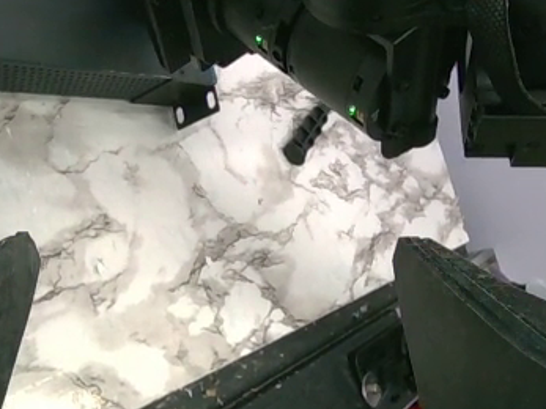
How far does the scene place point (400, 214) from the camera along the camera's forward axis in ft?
2.27

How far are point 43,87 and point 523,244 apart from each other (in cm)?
68.3

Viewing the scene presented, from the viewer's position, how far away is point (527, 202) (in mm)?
818

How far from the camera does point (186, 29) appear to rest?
31.1 cm

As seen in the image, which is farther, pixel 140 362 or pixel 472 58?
pixel 140 362

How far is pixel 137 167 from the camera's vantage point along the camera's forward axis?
41.0cm

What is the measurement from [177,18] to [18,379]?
0.662 ft

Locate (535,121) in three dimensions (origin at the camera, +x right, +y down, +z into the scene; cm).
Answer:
(9.4, -3.0, 22.2)

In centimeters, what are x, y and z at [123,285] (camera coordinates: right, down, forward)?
(-9.2, 5.0, 37.9)

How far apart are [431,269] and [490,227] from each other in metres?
0.77

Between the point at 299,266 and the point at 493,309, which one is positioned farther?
the point at 299,266

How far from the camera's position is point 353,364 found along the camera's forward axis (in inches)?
21.49

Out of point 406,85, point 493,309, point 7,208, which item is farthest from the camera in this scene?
point 7,208

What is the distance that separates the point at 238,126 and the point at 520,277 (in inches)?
20.58

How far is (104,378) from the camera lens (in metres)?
0.35

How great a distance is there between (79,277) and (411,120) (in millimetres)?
211

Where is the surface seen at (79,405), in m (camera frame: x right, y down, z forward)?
(-0.106, 0.110, 0.337)

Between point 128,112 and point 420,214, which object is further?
point 420,214

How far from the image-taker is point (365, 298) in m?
0.60

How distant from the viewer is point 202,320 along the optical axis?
1.389 ft

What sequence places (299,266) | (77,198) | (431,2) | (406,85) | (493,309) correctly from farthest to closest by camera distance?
(299,266) > (77,198) > (406,85) > (431,2) > (493,309)

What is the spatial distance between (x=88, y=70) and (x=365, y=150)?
38.4 cm

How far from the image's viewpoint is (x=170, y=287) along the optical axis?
16.08 inches
